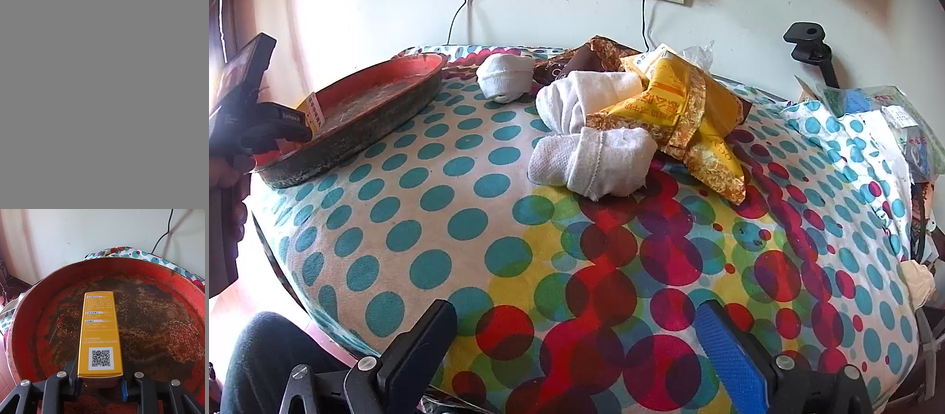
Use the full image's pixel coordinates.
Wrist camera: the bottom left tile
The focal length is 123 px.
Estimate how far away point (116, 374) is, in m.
0.077
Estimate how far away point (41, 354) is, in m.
0.139
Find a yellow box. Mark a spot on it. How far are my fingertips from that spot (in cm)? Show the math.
Where the fingertips would meet: pixel (99, 350), depth ~ 13.1 cm
Yellow box: pixel (100, 334), depth ~ 9.9 cm
Ahead = object depth - fingertip depth = 9.9 - 13.1 = -3.2 cm
Right of the fingertips ~ 0.0 cm
Down from the fingertips ~ -2.2 cm
Distance = sqrt(ahead**2 + right**2 + down**2) = sqrt((-3.2)**2 + 0.0**2 + (-2.2)**2) = 3.9 cm
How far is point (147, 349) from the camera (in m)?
0.144
